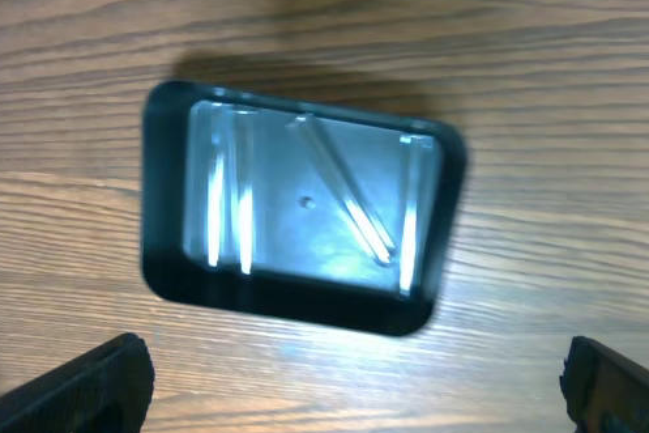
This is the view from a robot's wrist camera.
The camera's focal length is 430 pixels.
What left-right shift would put the TCP in line with the tray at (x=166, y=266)? (Unit: inches) Just the number. Positive means left.
5.1

Moving forward 3 inches along where it's aimed, does the hand stay short of the tray?
Yes.

